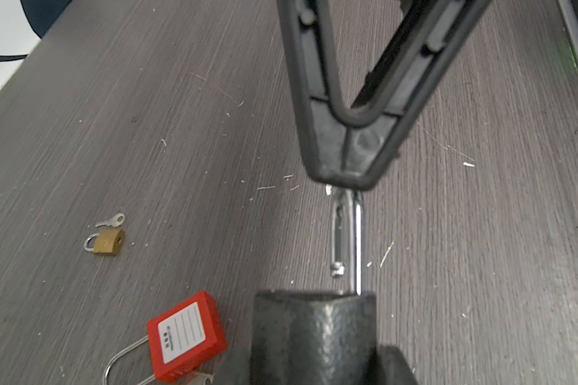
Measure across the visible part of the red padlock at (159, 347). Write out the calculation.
Physical size: about 4.0 cm
Opposite edges: (147, 328), (179, 378)
Apparent size = sqrt((179 - 147)^2 + (378 - 328)^2) = 59 px
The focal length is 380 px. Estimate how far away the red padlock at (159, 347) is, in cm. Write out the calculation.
Distance = focal length * physical size / apparent size = 380 * 4.0 / 59 = 25.8 cm
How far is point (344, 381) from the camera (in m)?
0.089
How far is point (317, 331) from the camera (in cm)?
9.0
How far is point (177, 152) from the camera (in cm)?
38.7
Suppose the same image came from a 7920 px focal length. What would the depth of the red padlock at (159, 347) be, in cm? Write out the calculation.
Distance = focal length * physical size / apparent size = 7920 * 4.0 / 59 = 536.9 cm
